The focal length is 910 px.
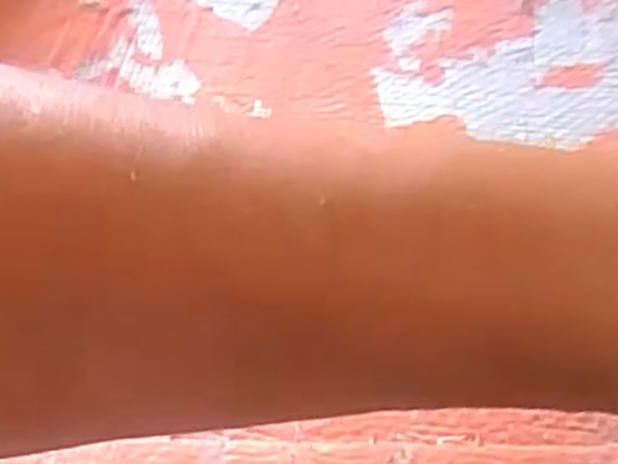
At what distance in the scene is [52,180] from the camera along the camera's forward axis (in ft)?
0.470

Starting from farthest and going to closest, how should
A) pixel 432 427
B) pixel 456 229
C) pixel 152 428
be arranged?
pixel 432 427
pixel 152 428
pixel 456 229

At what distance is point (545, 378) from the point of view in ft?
0.470

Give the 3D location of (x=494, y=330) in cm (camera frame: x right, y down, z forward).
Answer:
(2.8, 1.5, 13.5)

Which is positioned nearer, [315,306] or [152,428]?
[315,306]

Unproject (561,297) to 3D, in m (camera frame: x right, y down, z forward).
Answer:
(0.037, 0.010, 0.132)

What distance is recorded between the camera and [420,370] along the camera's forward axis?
0.147 m

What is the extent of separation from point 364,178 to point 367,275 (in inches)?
0.58

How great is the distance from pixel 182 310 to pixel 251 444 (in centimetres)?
17.3

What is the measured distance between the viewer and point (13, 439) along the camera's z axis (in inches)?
6.85

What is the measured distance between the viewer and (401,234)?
0.134m

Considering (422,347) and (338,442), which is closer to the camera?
(422,347)

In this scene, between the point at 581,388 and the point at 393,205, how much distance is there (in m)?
0.043

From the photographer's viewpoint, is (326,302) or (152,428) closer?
(326,302)

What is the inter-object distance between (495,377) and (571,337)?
1.8 centimetres

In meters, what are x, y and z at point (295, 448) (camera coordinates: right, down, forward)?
(-0.004, 0.072, 0.307)

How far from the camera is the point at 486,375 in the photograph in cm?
14.6

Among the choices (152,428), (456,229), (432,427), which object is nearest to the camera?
(456,229)

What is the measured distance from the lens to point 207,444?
1.023 ft

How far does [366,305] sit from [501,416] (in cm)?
18.1

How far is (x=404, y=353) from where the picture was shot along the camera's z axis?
14.3cm

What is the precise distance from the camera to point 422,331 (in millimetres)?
138
